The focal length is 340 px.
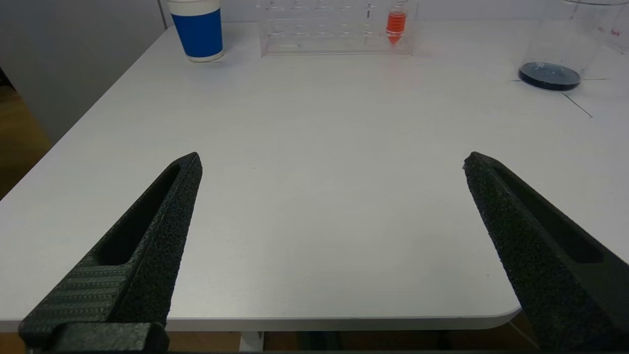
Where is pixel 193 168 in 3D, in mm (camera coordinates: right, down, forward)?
(-41, -3, 113)

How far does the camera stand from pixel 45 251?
25.2 centimetres

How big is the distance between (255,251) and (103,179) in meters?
0.176

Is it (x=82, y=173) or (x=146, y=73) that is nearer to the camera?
(x=82, y=173)

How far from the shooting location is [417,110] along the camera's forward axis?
402 mm

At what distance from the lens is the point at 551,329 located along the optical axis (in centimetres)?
7.8

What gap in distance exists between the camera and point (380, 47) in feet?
1.753

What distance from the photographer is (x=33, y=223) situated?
273 millimetres

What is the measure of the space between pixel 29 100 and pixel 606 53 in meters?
1.221

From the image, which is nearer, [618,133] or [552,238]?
[552,238]

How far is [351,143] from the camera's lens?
354 mm

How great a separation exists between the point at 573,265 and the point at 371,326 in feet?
0.534

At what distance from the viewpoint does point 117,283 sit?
2.70 inches

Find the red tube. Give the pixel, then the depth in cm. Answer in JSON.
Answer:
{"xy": [396, 20], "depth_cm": 50.1}

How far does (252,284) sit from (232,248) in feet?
0.114

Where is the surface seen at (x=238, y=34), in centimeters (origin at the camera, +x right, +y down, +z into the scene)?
(-14.1, -26.3, 61.1)

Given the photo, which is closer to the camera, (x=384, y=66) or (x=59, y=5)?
(x=384, y=66)

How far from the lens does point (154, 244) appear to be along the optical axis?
8.2 cm
